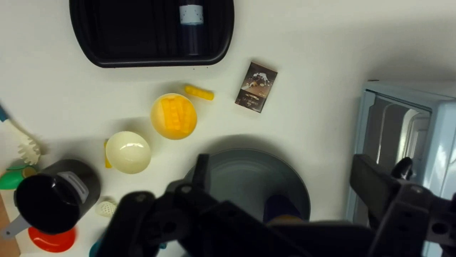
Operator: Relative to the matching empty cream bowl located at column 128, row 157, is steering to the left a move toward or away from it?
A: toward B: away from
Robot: A
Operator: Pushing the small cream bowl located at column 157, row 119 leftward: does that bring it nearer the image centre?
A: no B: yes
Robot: A
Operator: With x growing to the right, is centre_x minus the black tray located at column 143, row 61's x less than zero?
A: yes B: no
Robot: B
